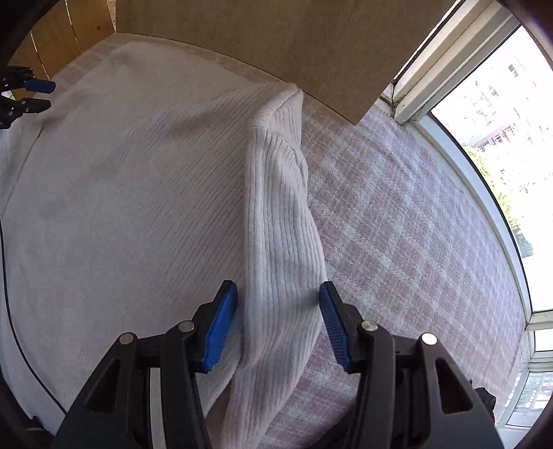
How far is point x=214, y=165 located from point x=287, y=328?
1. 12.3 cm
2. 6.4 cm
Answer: 1
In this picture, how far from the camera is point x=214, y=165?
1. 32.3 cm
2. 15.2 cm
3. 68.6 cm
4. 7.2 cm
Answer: 2
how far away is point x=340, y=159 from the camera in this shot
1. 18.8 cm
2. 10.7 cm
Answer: 1
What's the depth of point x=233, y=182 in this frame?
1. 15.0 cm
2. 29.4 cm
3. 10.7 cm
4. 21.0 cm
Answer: 1
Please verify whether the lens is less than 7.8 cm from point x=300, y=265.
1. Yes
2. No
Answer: 2
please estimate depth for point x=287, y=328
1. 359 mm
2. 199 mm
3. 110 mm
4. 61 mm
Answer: 3
